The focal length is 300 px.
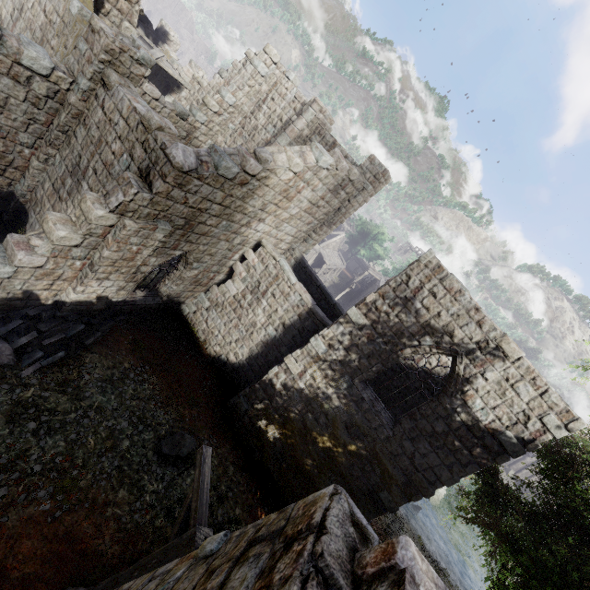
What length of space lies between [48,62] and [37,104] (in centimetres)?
136

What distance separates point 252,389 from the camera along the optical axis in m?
11.8

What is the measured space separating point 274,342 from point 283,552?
11219 millimetres

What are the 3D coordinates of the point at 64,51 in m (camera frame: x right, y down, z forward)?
(-7.89, -8.37, 10.12)

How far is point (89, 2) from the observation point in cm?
1035

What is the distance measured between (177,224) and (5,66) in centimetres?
589

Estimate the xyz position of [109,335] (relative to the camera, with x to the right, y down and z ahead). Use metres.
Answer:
(-6.92, 1.49, 10.98)

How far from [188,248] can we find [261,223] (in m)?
3.22

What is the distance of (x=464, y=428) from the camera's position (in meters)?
8.78

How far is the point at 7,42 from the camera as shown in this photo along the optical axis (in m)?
7.75

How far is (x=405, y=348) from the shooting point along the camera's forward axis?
9375 mm

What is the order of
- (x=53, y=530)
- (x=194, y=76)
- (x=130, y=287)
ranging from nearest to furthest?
(x=53, y=530)
(x=130, y=287)
(x=194, y=76)

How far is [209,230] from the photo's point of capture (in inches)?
428

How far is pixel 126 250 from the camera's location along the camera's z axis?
8.77 metres

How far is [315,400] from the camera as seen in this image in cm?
1069

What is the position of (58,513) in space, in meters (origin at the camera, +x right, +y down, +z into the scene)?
(-5.49, 5.06, 6.85)

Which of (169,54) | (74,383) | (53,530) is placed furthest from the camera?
(169,54)

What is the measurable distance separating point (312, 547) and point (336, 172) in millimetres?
12740

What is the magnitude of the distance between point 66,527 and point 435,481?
32.4 ft

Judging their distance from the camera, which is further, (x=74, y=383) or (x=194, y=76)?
(x=194, y=76)

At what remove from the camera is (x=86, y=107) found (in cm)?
953

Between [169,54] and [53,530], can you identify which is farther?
[169,54]

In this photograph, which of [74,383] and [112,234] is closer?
[112,234]
